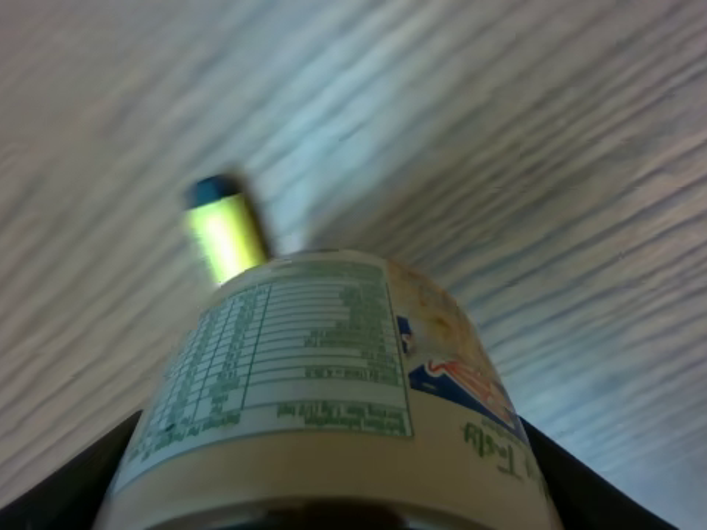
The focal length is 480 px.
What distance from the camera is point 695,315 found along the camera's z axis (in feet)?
0.577

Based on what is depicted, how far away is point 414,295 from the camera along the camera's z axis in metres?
0.085

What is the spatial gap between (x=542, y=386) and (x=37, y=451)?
0.751ft

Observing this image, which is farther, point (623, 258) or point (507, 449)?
point (623, 258)

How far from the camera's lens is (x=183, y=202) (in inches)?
7.19

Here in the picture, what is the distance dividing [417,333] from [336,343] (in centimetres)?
1.4

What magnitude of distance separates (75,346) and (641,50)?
243 millimetres

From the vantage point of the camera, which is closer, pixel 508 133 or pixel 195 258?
pixel 508 133

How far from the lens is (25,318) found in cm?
20.2

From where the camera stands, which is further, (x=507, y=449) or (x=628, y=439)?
(x=628, y=439)

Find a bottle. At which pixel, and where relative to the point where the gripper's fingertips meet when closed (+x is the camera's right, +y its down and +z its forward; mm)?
[324,384], offset (1, -20, -39)

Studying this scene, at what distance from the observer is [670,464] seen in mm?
191

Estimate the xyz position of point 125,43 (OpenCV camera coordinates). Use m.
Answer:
(-0.083, -0.081, 0.170)

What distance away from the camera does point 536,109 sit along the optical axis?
0.164 meters

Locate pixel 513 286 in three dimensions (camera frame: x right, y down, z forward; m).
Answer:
(0.059, 0.008, 0.179)

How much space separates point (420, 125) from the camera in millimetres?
168

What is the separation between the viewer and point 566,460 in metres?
0.073

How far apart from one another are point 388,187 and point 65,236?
0.133 m
